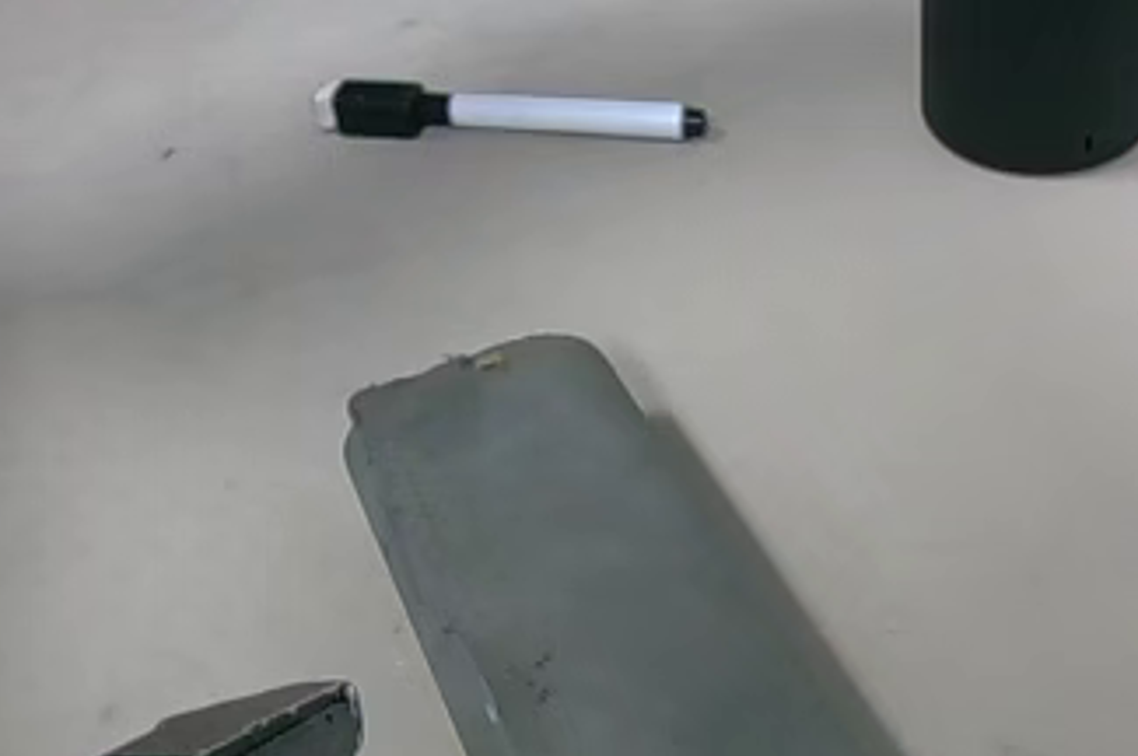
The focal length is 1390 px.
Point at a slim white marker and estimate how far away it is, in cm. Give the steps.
Location: (348, 106)
Opposite edges: (316, 109), (705, 114)
Apparent size = √((705 − 316)² + (114 − 109)²) = 389 px
Actual size ≈ 11.0 cm
Distance from the camera = focal length × actual size ÷ apparent size = 1390 × 11.0 ÷ 389 = 39.3 cm
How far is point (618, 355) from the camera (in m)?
0.315
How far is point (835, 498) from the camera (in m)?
0.281
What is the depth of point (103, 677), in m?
0.278
